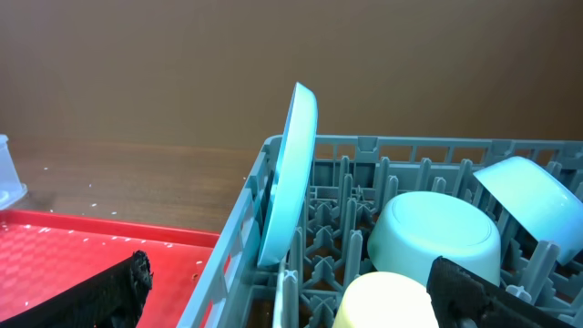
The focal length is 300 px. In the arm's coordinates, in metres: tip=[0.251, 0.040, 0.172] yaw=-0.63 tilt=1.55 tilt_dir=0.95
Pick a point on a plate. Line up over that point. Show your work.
Plate: pixel (293, 173)
Going straight down, the gripper lands: below the image
Gap right in the image ≈ 0.002 m
Gap up in the image ≈ 0.101 m
Image right, in the arm's axes = (cos(yaw), sin(yaw)) = (cos(-0.63), sin(-0.63)) = (0.808, -0.589)
Image up, in the arm's axes = (-sin(yaw), cos(yaw)) = (0.589, 0.808)
Move = gap right × image right + gap up × image up = 0.002 × (0.808, -0.589) + 0.101 × (0.589, 0.808) = (0.061, 0.080) m
New position = tip + move = (0.251, 0.040) + (0.061, 0.080) = (0.312, 0.120) m
Distance to move = √(0.061² + 0.080²) = 0.101 m
Already lined up (within 0.02 m)? 0.101 ≥ 0.02, so no
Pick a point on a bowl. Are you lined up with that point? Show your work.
Bowl: pixel (437, 231)
Going straight down, the gripper lands: below the image
Gap right in the image ≈ 0.126 m
Gap up in the image ≈ 0.134 m
Image right, in the arm's axes = (cos(yaw), sin(yaw)) = (cos(-0.63), sin(-0.63)) = (0.808, -0.589)
Image up, in the arm's axes = (-sin(yaw), cos(yaw)) = (0.589, 0.808)
Move = gap right × image right + gap up × image up = 0.126 × (0.808, -0.589) + 0.134 × (0.589, 0.808) = (0.181, 0.034) m
New position = tip + move = (0.251, 0.040) + (0.181, 0.034) = (0.432, 0.074) m
Distance to move = √(0.181² + 0.034²) = 0.184 m
Lined up (within 0.02 m)? 0.184 ≥ 0.02, so no
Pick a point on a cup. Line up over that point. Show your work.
Cup: pixel (387, 301)
Going straight down, the gripper lands: below the image
Gap right in the image ≈ 0.053 m
Gap up in the image ≈ 0.044 m
Image right, in the arm's axes = (cos(yaw), sin(yaw)) = (cos(-0.63), sin(-0.63)) = (0.808, -0.589)
Image up, in the arm's axes = (-sin(yaw), cos(yaw)) = (0.589, 0.808)
Move = gap right × image right + gap up × image up = 0.053 × (0.808, -0.589) + 0.044 × (0.589, 0.808) = (0.069, 0.004) m
New position = tip + move = (0.251, 0.040) + (0.069, 0.004) = (0.320, 0.044) m
Distance to move = √(0.069² + 0.004²) = 0.069 m
Already lined up (within 0.02 m)? 0.069 ≥ 0.02, so no
